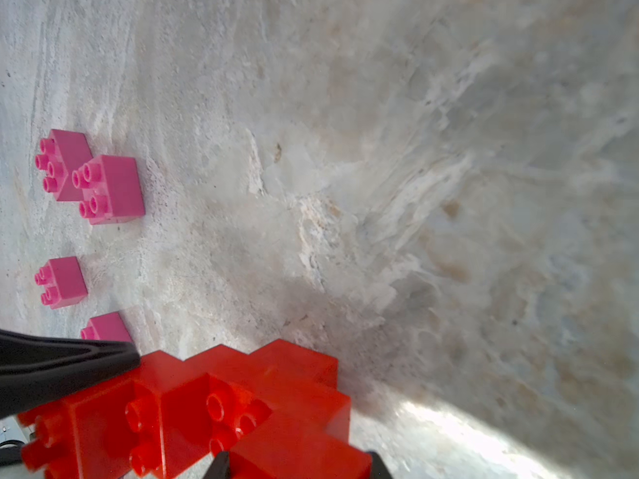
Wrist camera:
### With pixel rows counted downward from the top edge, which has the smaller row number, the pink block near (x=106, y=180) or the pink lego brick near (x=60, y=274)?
the pink block

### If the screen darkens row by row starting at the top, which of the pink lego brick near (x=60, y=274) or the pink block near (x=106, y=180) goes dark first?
the pink block

